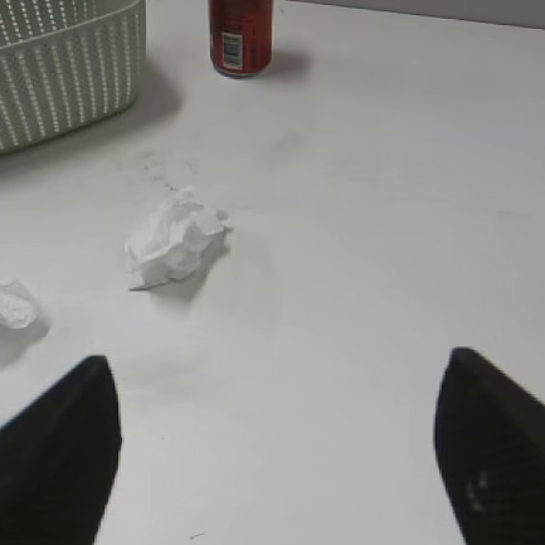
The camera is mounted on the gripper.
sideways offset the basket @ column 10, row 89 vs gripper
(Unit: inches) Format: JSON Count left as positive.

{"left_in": 7.0}

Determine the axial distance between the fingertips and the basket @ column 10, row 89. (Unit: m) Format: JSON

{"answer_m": 0.340}

